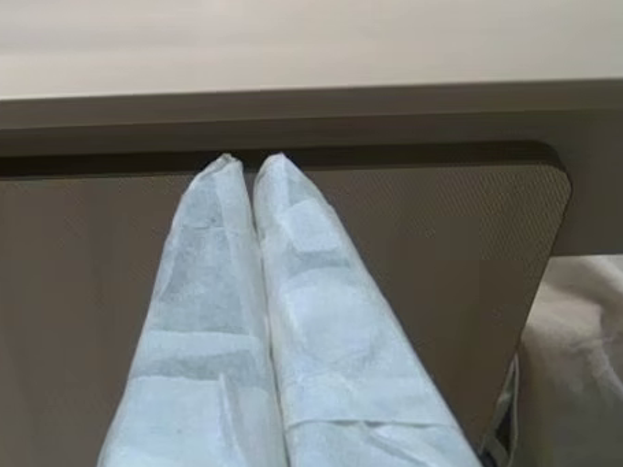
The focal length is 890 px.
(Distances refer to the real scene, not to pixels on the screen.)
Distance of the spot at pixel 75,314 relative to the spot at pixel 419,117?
Roughly 17.7 centimetres.
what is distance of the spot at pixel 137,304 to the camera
Roughly 40.1 centimetres.
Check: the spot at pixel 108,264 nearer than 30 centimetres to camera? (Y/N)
N.
